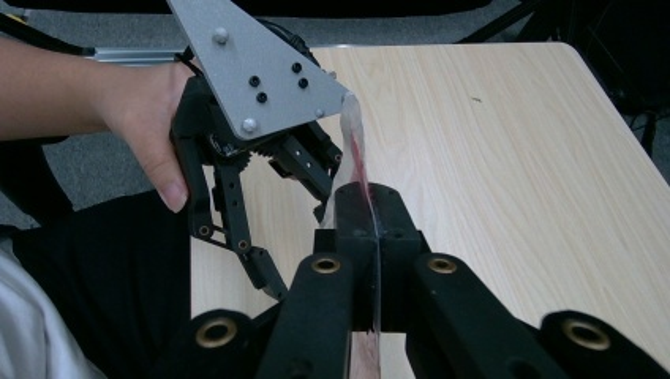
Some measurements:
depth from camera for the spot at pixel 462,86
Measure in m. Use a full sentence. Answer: Along the camera's viewing axis, the spot at pixel 462,86 is 0.484 m out.
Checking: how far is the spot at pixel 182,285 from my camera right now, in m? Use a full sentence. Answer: The spot at pixel 182,285 appears at a camera distance of 0.389 m.
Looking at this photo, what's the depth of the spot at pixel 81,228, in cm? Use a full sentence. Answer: The spot at pixel 81,228 is at a depth of 40.0 cm.
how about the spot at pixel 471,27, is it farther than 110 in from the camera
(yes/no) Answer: no
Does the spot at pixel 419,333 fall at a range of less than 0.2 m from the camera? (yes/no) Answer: yes
